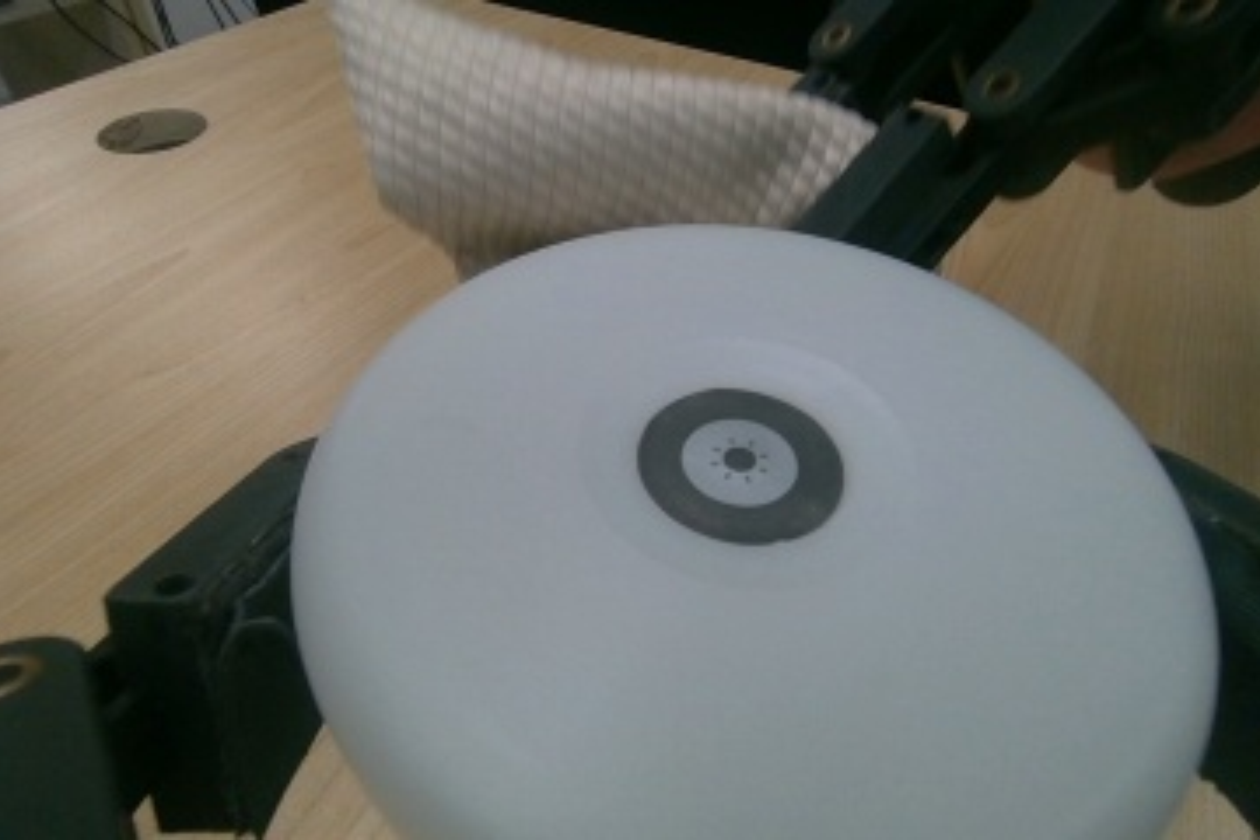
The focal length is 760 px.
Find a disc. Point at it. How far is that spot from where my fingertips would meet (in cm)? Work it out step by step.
Where the fingertips would meet: at (692, 470), depth ≈ 11.4 cm
Disc: at (747, 568), depth ≈ 5.7 cm
Forward = object depth - fingertip depth = 5.7 - 11.4 = -5.7 cm
Right of the fingertips ≈ -0.1 cm
Down from the fingertips ≈ 0.4 cm
Distance = √(forward² + right² + down²) = √((-5.7)² + (-0.1)² + 0.4²) = 5.7 cm
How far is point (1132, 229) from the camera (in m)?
0.333
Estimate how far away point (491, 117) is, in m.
0.106
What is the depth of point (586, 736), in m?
0.048
